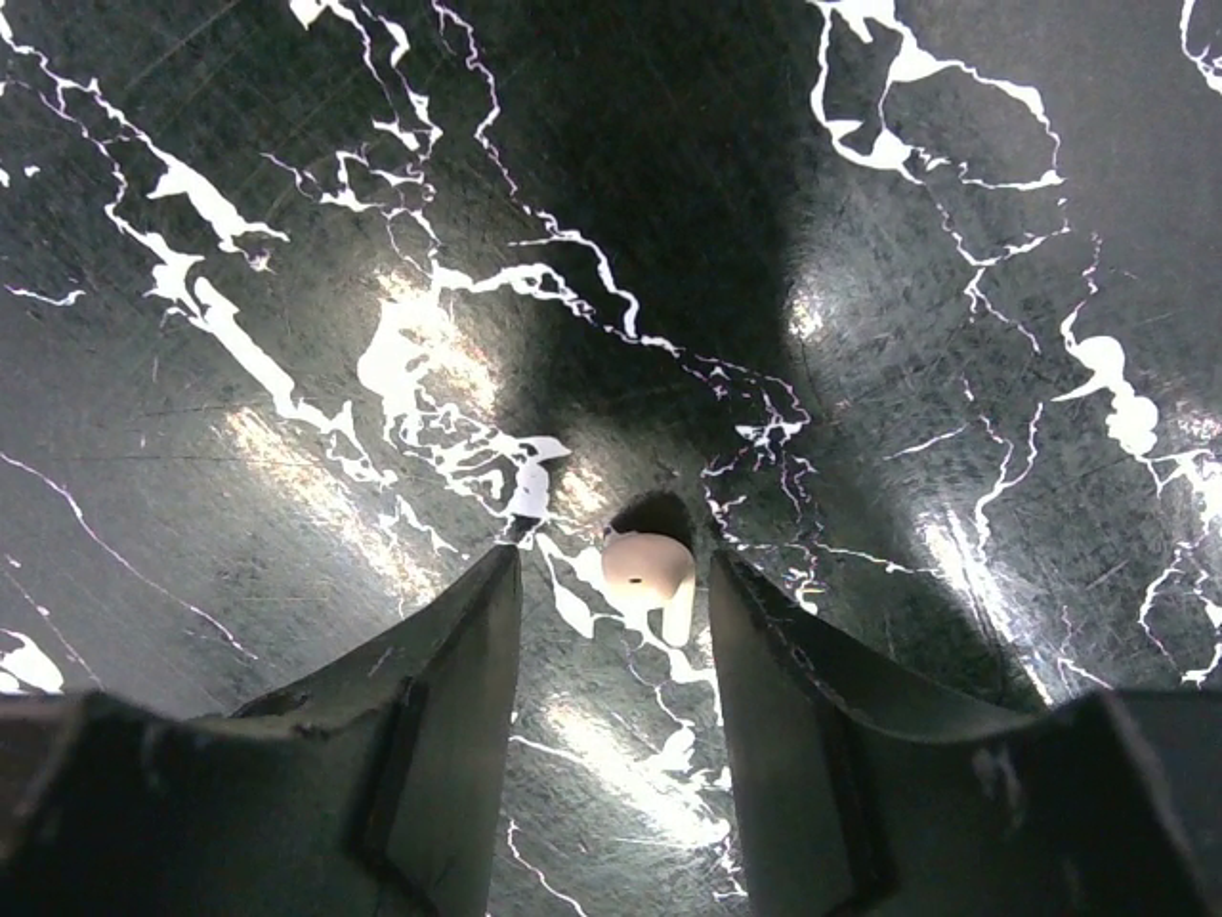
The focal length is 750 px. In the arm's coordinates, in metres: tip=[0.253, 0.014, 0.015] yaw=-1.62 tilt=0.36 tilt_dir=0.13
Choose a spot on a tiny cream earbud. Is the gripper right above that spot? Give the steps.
Tiny cream earbud: at (646, 568)
Spot straight below the gripper: (609, 563)
Error right in the image ≈ 0.008 m
Error up in the image ≈ 0.002 m
Image right, in the arm's axes = (cos(yaw), sin(yaw)) = (cos(-1.62), sin(-1.62)) = (-0.049, -0.999)
Image up, in the arm's axes = (-sin(yaw), cos(yaw)) = (0.999, -0.049)
Move = error right × image right + error up × image up = 0.008 × (-0.049, -0.999) + 0.002 × (0.999, -0.049) = (0.002, -0.008) m
Target = tip + move = (0.253, 0.014) + (0.002, -0.008) = (0.255, 0.006) m
Length of the move = √(0.002² + (-0.008)²) = 0.008 m
Lined up (within 0.02 m)? 0.008 < 0.02, so yes
